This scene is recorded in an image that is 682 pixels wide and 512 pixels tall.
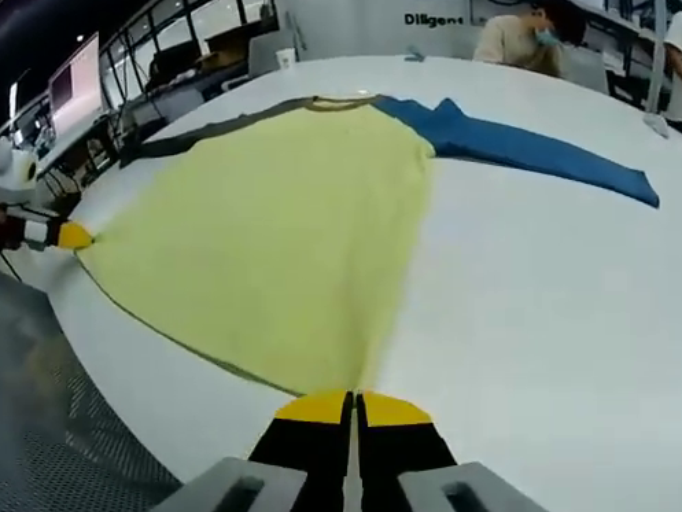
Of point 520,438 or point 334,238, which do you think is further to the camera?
point 334,238

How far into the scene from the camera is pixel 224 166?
0.346 meters

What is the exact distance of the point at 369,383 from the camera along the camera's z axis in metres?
0.139

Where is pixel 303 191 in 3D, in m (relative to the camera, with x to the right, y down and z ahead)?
(-0.034, -0.059, 0.260)

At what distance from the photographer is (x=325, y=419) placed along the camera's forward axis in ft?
0.276

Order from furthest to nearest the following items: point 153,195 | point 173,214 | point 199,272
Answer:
point 153,195 → point 173,214 → point 199,272

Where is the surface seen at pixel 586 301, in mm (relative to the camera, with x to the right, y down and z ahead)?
(175, 32, 150)

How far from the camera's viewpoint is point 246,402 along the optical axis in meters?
0.140

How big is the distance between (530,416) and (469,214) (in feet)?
0.559

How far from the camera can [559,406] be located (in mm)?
109

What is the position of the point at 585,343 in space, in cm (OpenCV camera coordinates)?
(15.6, 5.5, 13.0)

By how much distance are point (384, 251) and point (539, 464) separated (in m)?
0.166

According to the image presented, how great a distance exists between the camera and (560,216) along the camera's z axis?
217 mm

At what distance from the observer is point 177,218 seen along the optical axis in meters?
0.275

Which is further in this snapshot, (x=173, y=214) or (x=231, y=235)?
(x=173, y=214)

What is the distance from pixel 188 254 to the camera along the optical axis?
0.227 meters

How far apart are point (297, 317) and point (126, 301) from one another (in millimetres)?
170

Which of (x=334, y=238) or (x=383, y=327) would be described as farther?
(x=334, y=238)

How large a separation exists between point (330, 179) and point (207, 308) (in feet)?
0.530

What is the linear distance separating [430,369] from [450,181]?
0.649 feet

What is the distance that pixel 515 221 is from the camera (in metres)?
0.218

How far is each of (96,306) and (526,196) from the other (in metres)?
0.441

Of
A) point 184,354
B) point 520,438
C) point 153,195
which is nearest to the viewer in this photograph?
point 520,438
